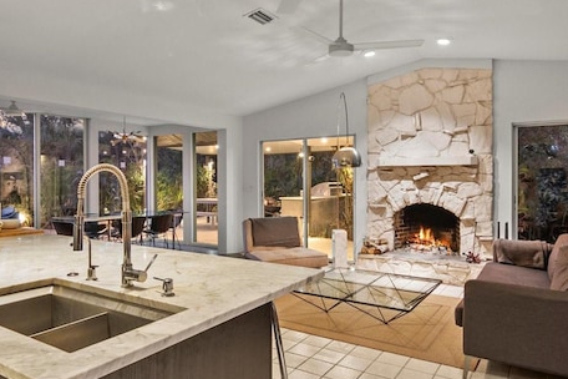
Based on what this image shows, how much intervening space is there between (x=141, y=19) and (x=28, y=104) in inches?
110

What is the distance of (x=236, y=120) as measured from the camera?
7953mm

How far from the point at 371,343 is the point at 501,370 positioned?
0.98 meters

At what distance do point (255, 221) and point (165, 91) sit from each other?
215 cm

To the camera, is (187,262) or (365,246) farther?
(365,246)

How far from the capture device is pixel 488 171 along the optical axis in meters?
5.95

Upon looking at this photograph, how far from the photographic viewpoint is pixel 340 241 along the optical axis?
17.9ft

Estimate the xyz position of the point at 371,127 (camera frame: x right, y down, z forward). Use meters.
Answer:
(1.34, -0.95, 6.74)

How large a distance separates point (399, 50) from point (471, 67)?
3.74 feet

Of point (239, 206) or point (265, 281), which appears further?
point (239, 206)

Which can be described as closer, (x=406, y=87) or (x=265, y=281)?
(x=265, y=281)

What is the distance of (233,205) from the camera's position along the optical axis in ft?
26.0

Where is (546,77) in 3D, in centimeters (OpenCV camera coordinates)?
(332, -142, 562)

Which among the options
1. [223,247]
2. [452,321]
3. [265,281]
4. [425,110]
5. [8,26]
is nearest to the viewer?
[265,281]

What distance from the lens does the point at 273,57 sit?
5.34m

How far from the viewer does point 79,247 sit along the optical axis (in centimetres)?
180

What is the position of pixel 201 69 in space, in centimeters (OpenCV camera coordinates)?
(-101, -146, 530)

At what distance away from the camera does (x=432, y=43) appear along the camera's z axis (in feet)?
17.5

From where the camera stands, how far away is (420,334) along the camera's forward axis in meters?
4.08

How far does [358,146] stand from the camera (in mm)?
6906

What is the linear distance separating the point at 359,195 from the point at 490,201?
1.84 meters

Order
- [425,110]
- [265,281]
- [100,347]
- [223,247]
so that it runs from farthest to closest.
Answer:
1. [223,247]
2. [425,110]
3. [265,281]
4. [100,347]

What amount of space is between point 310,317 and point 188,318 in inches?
128
